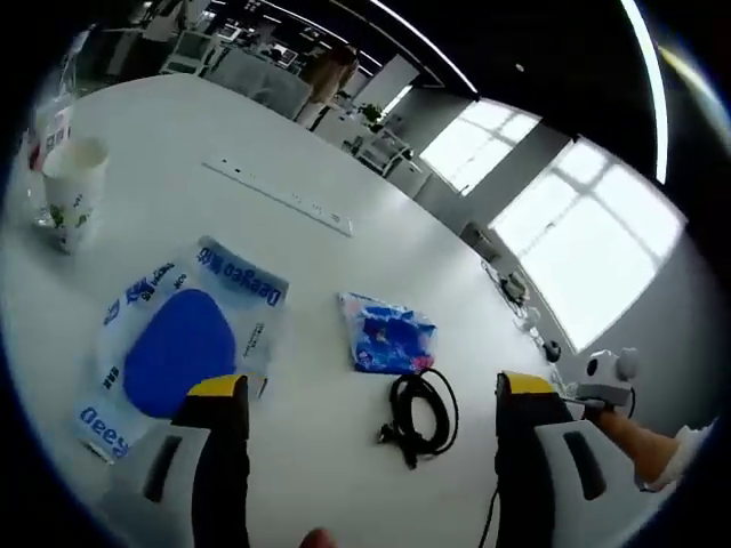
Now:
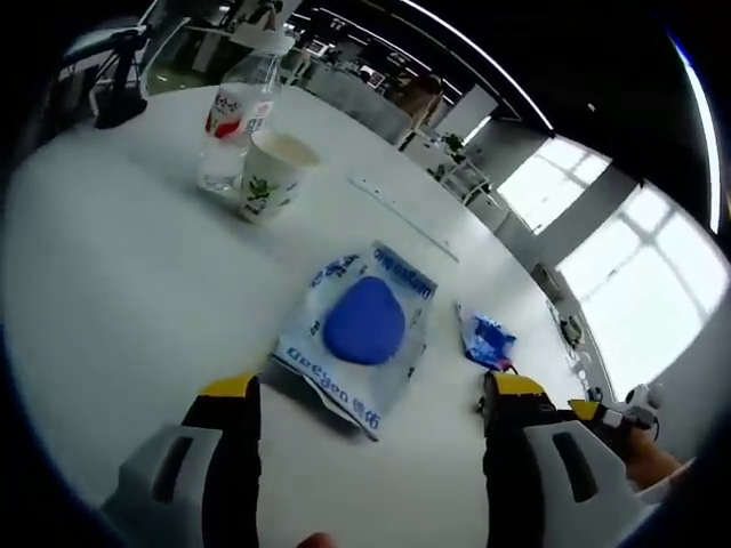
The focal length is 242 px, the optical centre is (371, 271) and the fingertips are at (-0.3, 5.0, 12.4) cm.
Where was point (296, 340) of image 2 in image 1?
[94, 397]
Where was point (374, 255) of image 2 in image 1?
[198, 257]
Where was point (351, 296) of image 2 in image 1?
[156, 324]
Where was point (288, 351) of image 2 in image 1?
[82, 413]
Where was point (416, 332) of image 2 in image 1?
[255, 359]
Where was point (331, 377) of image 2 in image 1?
[129, 443]
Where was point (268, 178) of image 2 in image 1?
[56, 202]
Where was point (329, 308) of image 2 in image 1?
[129, 348]
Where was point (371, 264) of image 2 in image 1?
[193, 271]
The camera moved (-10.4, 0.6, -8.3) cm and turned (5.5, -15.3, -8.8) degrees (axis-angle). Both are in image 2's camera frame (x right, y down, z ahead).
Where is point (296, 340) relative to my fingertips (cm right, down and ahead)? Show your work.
Same point in image 1: (94, 397)
Lens distortion: too large to triangulate
Depth ≈ 16.7 cm
Right of the camera ≈ -5.6 cm
Down from the camera ≈ 5.1 cm
Offset = (right, down, depth) - fingertips = (-5.6, 5.1, 16.7) - (-0.3, 5.0, 12.4) = (-5.3, 0.1, 4.3) cm
Between the fingers? no
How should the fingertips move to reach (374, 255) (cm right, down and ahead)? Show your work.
Same point in image 1: (198, 257)
Lens distortion: too large to triangulate
Depth ≈ 29.7 cm
Right of the camera = (x - centre x) · depth / focal length = (374 - 371) · 29.7 / 242 = 0.4 cm
Down from the camera = (y - centre y) · depth / focal length = (255 - 271) · 29.7 / 242 = -2.0 cm
Offset = (right, down, depth) - fingertips = (0.4, -2.0, 29.7) - (-0.3, 5.0, 12.4) = (0.7, -7.0, 17.3) cm
Between the fingers? no
